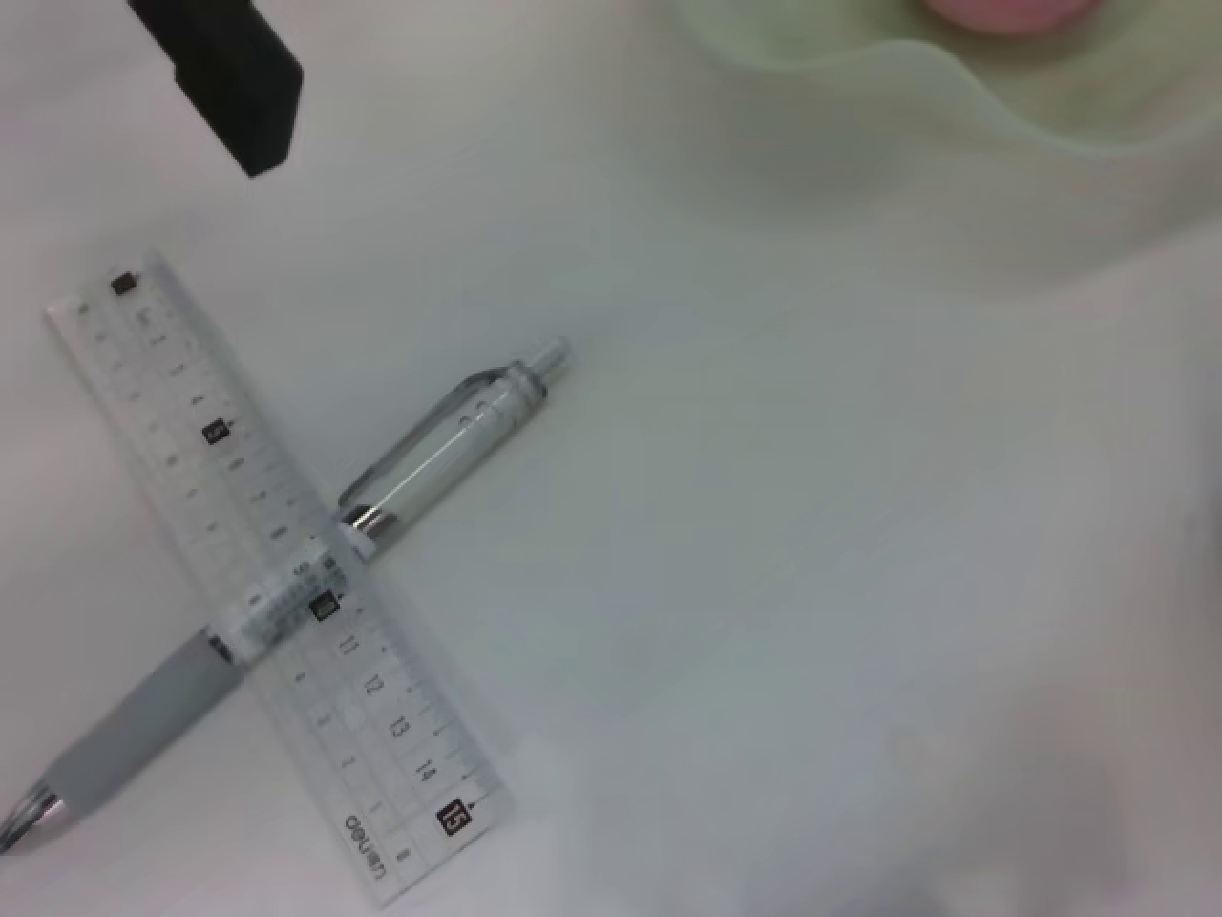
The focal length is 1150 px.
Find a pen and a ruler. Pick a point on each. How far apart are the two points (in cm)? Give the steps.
Pen: at (493, 402), depth ≈ 24.4 cm
Ruler: at (396, 774), depth ≈ 22.4 cm
Difference in the image plane ≈ 7.5 cm
Depth difference = 24.4 - 22.4 = 2.0 cm
Distance = √(difference in the image plane² + depth difference²) = √(7.5² + 2.0²) = 7.8 cm
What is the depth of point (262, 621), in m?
0.230
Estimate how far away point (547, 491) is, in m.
0.245
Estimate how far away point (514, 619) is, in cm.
23.5
